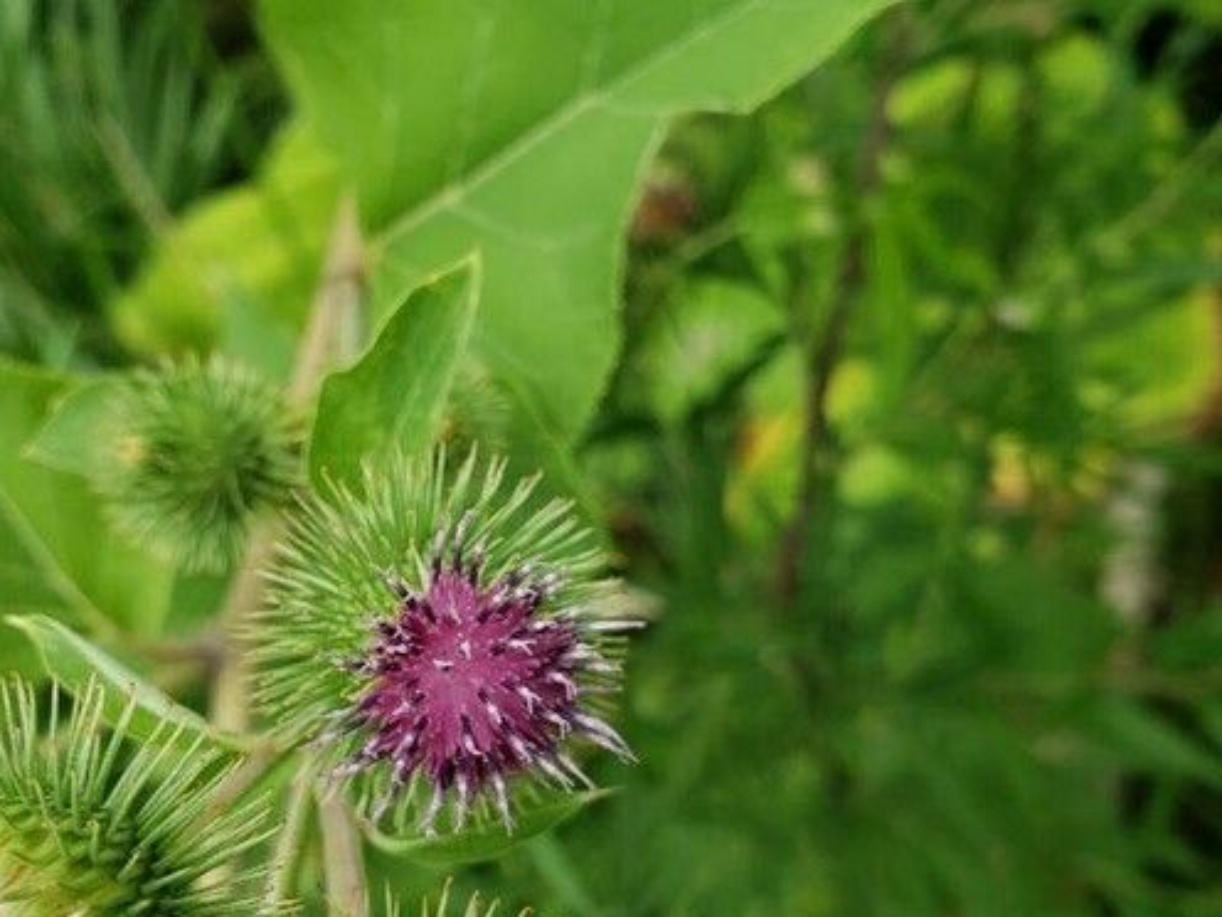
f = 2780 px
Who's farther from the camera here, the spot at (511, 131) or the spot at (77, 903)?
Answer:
spot at (511, 131)
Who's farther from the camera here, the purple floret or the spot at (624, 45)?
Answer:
spot at (624, 45)
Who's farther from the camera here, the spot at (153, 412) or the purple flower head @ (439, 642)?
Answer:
spot at (153, 412)
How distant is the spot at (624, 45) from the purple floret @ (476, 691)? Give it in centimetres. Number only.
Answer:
7.7
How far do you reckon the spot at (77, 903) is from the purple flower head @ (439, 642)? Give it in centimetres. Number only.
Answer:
3.2
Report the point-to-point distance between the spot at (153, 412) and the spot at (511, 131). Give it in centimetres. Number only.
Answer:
4.7
